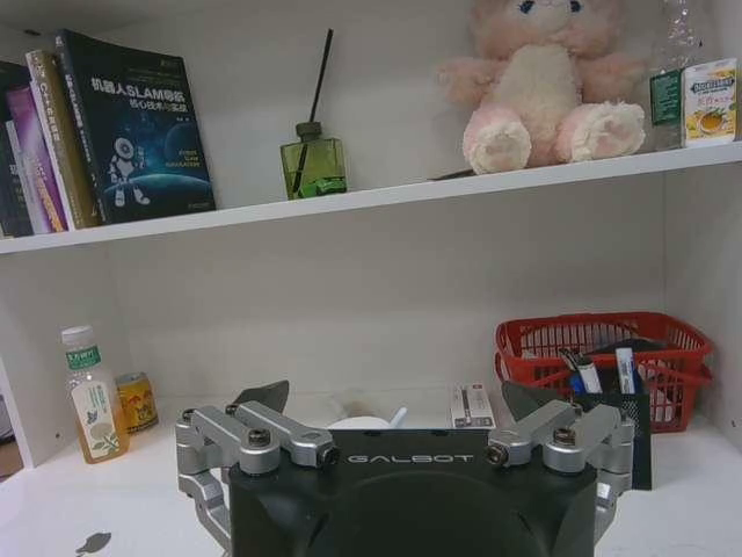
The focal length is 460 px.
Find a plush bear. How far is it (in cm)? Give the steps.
Position in the image: (547, 86)
Endpoints: (447, 91), (642, 66)
Size in pixels = sqrt((642 - 447)^2 + (91 - 66)^2) = 197 px
Real size ≈ 23.0 cm
Distance from the camera = focal length * real size / size in pixels = 460 * 23.0 / 197 = 53.7 cm
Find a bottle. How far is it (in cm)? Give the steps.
Position in the image: (91, 385)
Endpoints: (79, 327), (108, 458)
Size in pixels = sqrt((108 - 79)^2 + (458 - 327)^2) = 134 px
Real size ≈ 20.3 cm
Distance from the camera = focal length * real size / size in pixels = 460 * 20.3 / 134 = 69.7 cm
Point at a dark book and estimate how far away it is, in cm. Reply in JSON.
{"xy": [130, 95], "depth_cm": 66.5}
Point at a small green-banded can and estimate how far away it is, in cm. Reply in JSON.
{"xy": [135, 388], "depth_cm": 74.8}
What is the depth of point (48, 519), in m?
0.544
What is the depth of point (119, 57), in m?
0.653
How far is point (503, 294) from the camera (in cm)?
73.3
